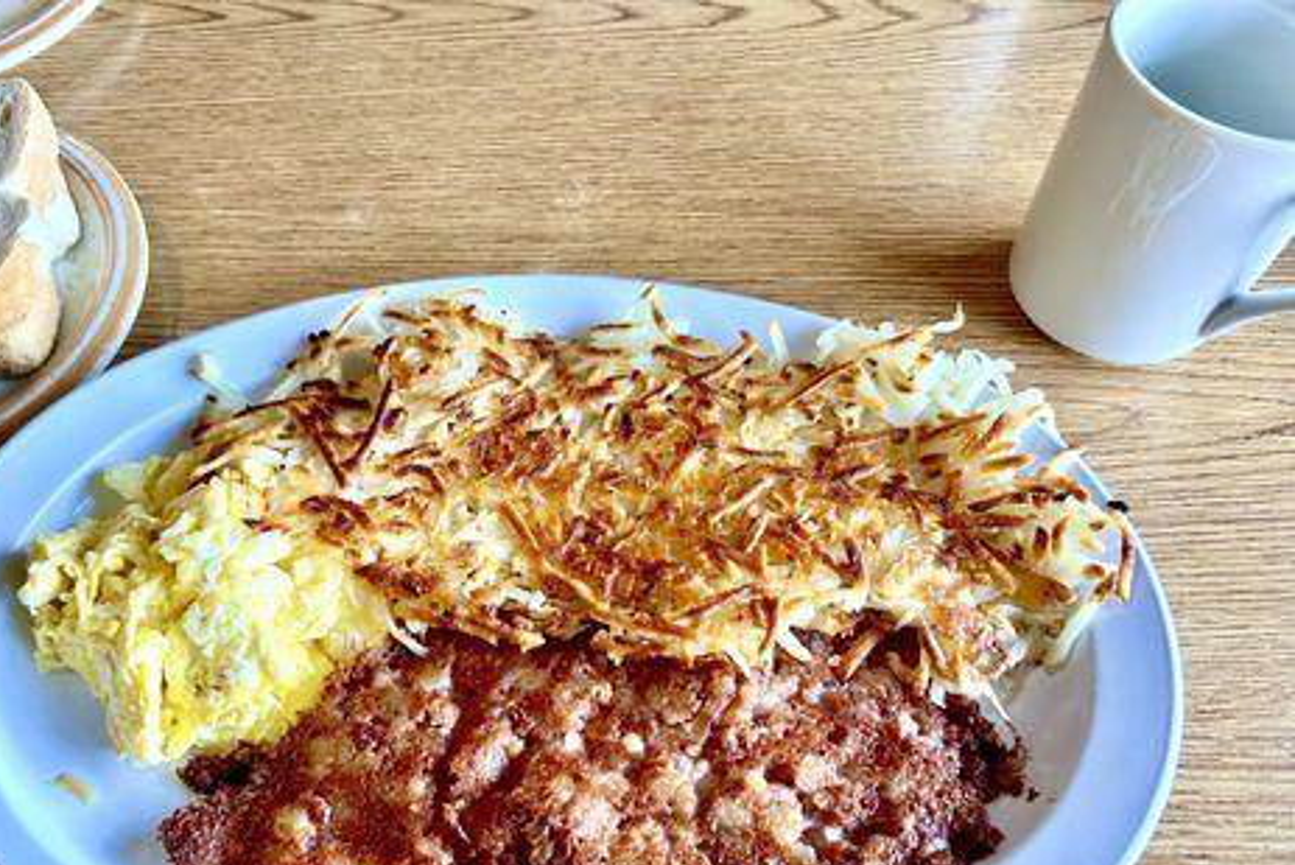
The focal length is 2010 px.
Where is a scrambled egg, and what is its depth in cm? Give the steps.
Location: (194, 611)
Edges: (29, 578), (378, 639)
Size in the image = √((378 - 29)² + (639 - 578)²) = 354 px
Physical size ≈ 8.7 cm
Depth = focal length · physical size / size in the image = 2010 · 8.7 / 354 = 49.4 cm
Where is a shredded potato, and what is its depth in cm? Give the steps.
Location: (678, 494)
Edges: (199, 426), (1131, 544)
Size in the image = √((1131 - 199)² + (544 - 426)²) = 939 px
Physical size ≈ 23.8 cm
Depth = focal length · physical size / size in the image = 2010 · 23.8 / 939 = 50.9 cm
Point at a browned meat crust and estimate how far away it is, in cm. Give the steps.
Location: (583, 818)
Edges: (172, 852), (1019, 785)
Size in the image = √((1019 - 172)² + (852 - 785)²) = 850 px
Physical size ≈ 20.3 cm
Depth = focal length · physical size / size in the image = 2010 · 20.3 / 850 = 48.0 cm
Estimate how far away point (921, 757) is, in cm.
49.2
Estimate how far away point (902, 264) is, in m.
0.627
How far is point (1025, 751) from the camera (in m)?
0.496
